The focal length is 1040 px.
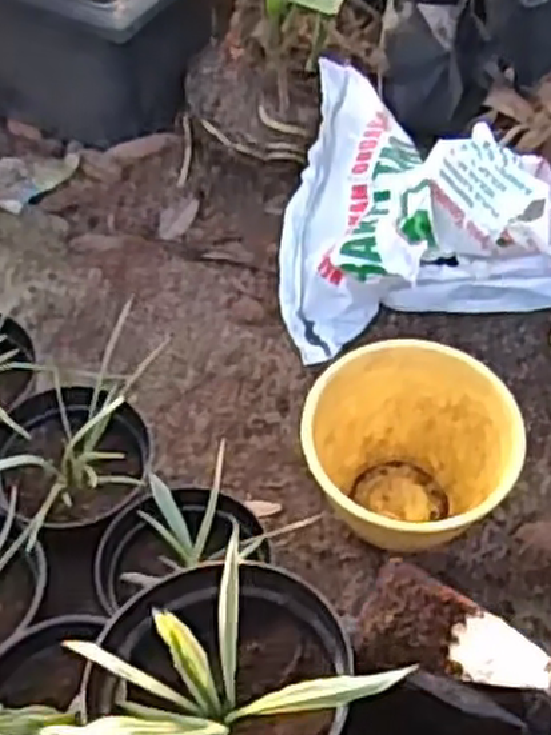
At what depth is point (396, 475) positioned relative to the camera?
36.78 inches

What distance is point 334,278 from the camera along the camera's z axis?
0.996m

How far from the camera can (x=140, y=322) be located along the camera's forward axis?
104.4 centimetres

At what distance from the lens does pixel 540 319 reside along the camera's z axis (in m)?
1.030

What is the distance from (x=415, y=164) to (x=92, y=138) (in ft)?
1.389

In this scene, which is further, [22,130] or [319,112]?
[22,130]

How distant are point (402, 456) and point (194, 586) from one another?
364 mm

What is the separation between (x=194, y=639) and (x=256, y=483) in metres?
0.344

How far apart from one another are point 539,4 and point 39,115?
0.592 meters

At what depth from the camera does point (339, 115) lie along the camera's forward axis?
3.537ft

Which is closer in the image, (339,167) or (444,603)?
(444,603)

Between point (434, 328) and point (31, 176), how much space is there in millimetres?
477

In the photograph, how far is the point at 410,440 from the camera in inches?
36.71

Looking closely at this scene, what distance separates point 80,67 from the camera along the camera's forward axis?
1.163 metres

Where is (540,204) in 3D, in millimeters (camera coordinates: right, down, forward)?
(234, -144, 897)

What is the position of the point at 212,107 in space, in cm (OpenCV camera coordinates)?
(-6.6, -27.8, 112.0)

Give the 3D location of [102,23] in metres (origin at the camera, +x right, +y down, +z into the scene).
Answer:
(-0.168, -0.337, 1.037)

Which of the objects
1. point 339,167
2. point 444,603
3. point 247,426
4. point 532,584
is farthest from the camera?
point 339,167

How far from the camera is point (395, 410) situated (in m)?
0.921

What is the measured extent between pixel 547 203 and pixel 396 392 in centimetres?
21.6

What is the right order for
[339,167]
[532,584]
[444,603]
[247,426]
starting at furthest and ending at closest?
[339,167], [247,426], [532,584], [444,603]

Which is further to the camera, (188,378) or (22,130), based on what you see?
(22,130)

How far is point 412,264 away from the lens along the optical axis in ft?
3.041
